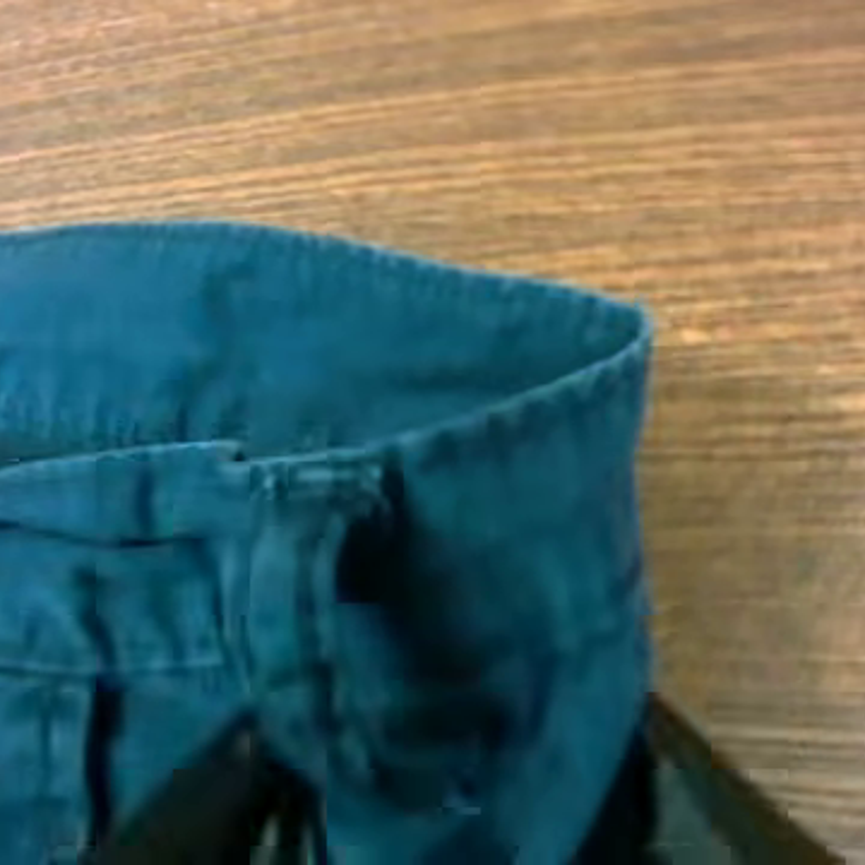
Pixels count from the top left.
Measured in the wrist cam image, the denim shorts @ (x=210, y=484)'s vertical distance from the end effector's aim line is 1.2 centimetres up.
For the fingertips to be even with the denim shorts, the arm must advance 3.6 centimetres.
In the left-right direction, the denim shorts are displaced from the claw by 4.2 centimetres to the left.
